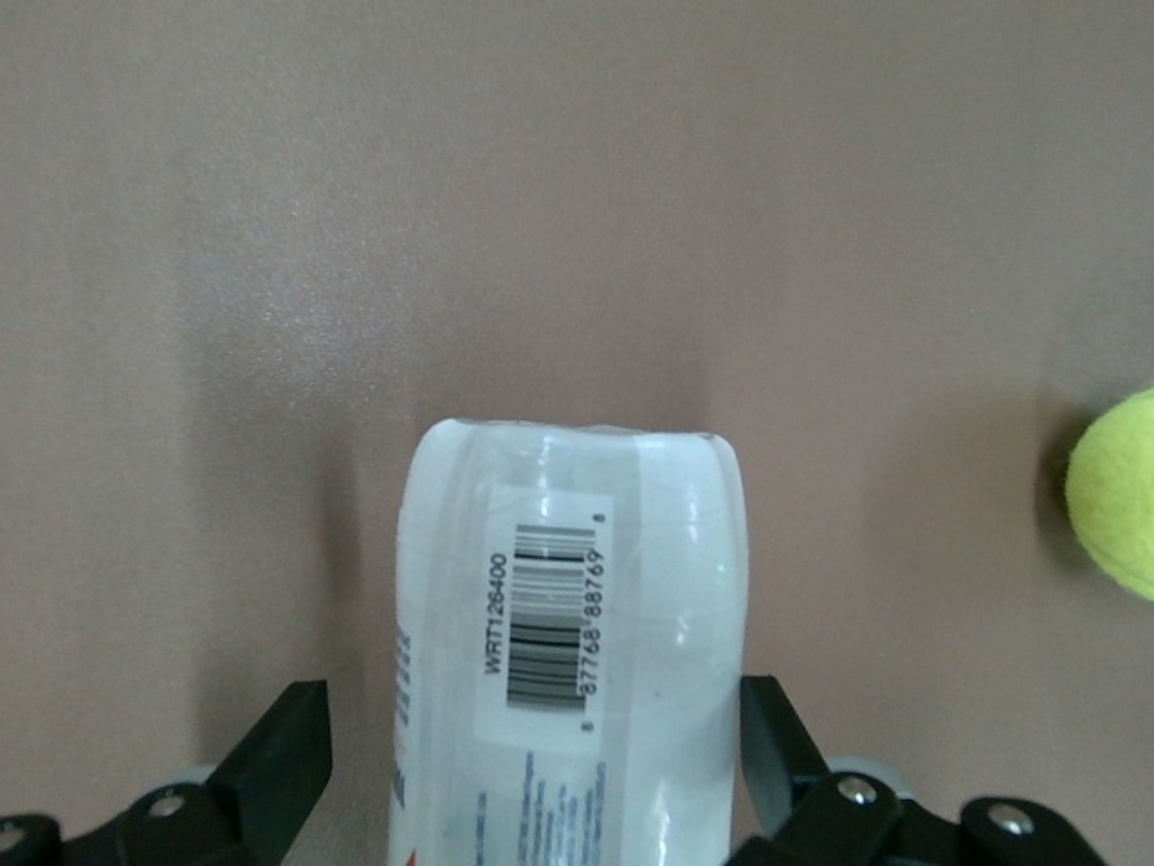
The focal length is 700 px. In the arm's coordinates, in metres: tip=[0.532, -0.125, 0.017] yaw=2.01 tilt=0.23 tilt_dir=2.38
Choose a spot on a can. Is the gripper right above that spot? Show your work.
Can: at (572, 632)
Where the gripper would land: (535, 689)
Offset right in the picture ≈ 0.001 m
Offset up in the picture ≈ 0.027 m
Picture right, in the arm's axes = (cos(yaw), sin(yaw)) = (cos(2.01), sin(2.01)) = (-0.425, 0.905)
Picture up, in the arm's axes = (-sin(yaw), cos(yaw)) = (-0.905, -0.425)
Move = offset right × picture right + offset up × picture up = 0.001 × (-0.425, 0.905) + 0.027 × (-0.905, -0.425) = (-0.025, -0.011) m
Target = tip + move = (0.532, -0.125) + (-0.025, -0.011) = (0.507, -0.136) m
Length of the move = √((-0.025)² + (-0.011)²) = 0.027 m
Lined up (within 0.02 m)? 0.027 ≥ 0.02, so no
